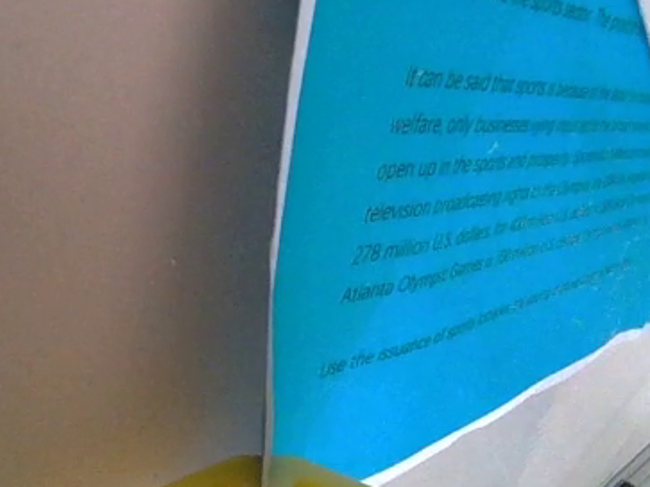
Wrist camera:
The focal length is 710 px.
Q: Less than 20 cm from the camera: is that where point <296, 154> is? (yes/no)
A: yes
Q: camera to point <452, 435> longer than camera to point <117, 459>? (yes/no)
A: yes
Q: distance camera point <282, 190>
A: about 8.6 cm
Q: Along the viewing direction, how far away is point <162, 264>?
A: about 7.8 cm
